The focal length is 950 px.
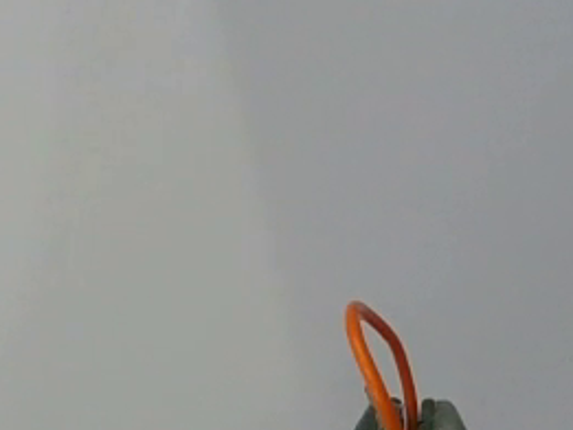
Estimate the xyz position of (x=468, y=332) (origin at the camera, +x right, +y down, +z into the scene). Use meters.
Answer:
(0.117, 0.075, 0.592)

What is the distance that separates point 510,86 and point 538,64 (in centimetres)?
3.2

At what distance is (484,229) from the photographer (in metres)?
0.621

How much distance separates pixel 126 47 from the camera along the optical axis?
622 millimetres

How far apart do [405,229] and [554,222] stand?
107mm

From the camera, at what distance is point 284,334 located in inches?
22.56

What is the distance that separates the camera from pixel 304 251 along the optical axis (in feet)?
1.949

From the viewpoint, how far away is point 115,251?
1.882 ft

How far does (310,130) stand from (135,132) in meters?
0.110

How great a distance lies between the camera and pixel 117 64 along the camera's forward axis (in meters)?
0.617

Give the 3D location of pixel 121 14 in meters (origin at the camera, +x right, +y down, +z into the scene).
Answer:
(-0.100, -0.124, 0.629)

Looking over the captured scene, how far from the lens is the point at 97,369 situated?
547 mm

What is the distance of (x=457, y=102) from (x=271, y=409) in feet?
0.815

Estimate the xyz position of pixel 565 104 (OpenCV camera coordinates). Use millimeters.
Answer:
(199, -79, 665)

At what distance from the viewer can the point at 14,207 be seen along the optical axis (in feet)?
1.876

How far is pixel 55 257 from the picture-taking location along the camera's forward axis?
1.855 ft
